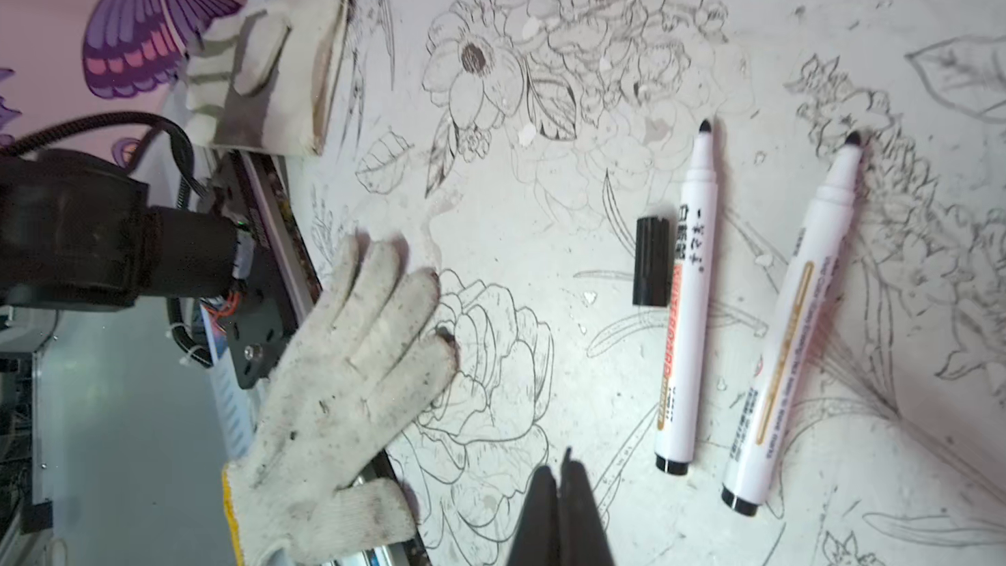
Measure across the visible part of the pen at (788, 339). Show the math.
True size ~ 12.7 cm
Opposite edges: (738, 511), (850, 133)
Apparent size = sqrt((850 - 738)**2 + (511 - 133)**2) = 394 px
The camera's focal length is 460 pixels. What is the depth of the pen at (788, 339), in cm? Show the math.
Depth = focal length * true size / apparent size = 460 * 12.7 / 394 = 14.8 cm
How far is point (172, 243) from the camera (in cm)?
31.9
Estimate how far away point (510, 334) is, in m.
0.23
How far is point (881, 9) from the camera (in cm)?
16.3
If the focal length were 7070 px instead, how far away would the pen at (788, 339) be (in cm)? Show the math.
Depth = focal length * true size / apparent size = 7070 * 12.7 / 394 = 227.9 cm
